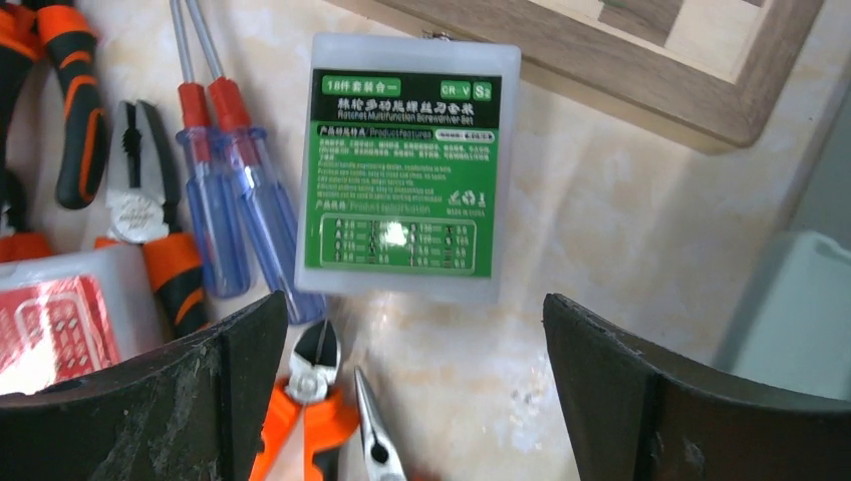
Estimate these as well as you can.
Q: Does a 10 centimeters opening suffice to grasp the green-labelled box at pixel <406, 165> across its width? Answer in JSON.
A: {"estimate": true}
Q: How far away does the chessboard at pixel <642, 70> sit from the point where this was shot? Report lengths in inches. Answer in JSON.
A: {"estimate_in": 7.3}
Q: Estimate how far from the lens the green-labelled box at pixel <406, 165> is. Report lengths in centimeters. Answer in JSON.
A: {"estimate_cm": 17.2}
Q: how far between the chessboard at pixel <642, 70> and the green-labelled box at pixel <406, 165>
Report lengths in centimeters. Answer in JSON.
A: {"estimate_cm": 11.1}
